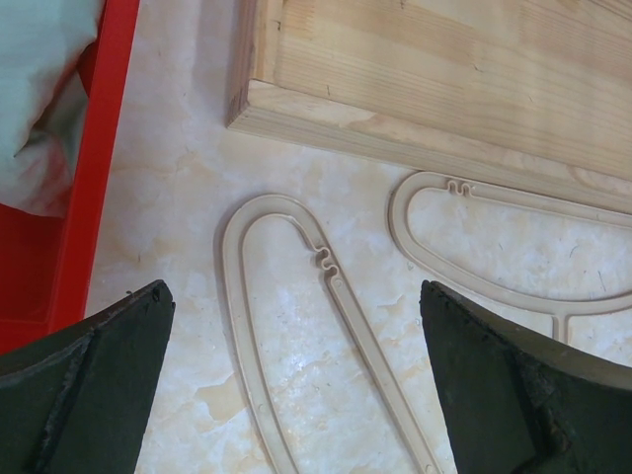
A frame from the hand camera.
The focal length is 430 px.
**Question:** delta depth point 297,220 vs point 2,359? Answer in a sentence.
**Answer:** That's about 23.4 cm.

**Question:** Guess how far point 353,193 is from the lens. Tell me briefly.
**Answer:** Maybe 33.6 cm.

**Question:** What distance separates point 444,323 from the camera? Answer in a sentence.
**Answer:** The camera is 12.6 cm from point 444,323.

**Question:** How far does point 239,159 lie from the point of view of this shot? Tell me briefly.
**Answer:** 29.6 cm from the camera.

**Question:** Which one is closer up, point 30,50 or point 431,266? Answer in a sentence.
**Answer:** Point 30,50 is in front.

